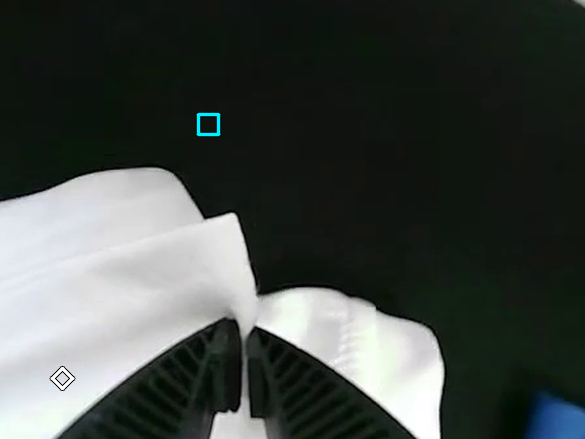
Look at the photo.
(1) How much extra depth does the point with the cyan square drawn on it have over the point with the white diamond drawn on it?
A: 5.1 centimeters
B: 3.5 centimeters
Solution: A: 5.1 centimeters
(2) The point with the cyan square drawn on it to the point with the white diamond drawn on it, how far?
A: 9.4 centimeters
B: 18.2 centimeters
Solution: A: 9.4 centimeters
